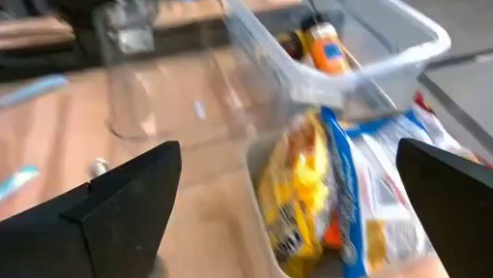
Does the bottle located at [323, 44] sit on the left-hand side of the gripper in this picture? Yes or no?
no
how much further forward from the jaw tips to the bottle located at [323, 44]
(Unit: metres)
about 0.365m
